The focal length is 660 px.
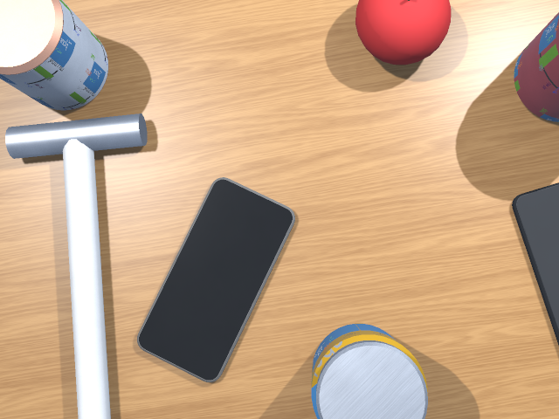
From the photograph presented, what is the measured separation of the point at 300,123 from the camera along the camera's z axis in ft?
1.808

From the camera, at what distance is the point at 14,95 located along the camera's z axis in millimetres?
567

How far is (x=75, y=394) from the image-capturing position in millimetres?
539

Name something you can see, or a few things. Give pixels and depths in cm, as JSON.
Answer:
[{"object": "hammer", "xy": [83, 234], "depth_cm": 52.6}, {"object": "jar", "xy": [367, 377], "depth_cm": 41.1}, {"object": "can", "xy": [36, 49], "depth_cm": 45.4}, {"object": "phone", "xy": [216, 279], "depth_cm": 53.4}]

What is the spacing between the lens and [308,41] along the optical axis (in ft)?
1.829

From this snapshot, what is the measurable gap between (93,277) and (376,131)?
258 mm

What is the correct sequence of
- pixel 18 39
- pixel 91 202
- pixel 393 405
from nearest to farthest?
pixel 393 405, pixel 18 39, pixel 91 202

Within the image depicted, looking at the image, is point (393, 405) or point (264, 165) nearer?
point (393, 405)

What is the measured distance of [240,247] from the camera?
1.757 feet

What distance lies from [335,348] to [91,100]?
29.7 centimetres

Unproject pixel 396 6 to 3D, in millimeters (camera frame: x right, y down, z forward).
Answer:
(86, -150, 487)

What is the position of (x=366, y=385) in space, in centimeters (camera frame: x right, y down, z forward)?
(5.4, 10.9, 41.0)

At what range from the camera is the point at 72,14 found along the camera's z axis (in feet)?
1.603

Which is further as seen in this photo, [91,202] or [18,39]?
[91,202]

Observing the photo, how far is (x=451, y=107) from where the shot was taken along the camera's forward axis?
0.546m

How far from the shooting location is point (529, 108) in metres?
0.534

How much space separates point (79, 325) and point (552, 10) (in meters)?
0.463

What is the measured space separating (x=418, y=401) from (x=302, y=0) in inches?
13.40
